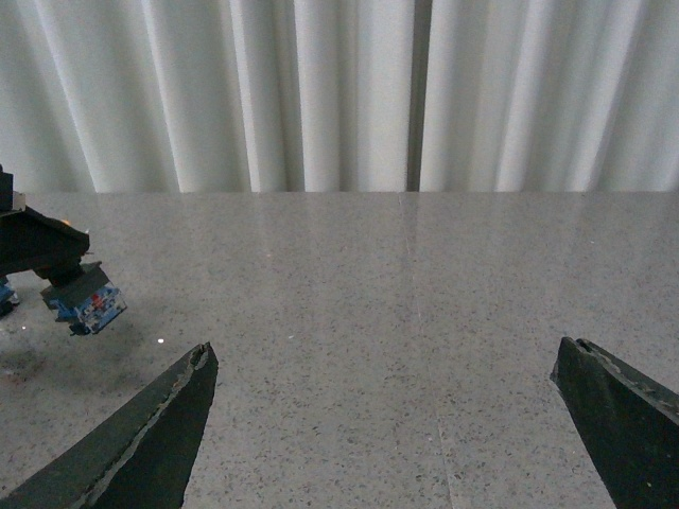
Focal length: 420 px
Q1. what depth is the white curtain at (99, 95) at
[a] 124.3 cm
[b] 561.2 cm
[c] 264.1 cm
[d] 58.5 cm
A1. d

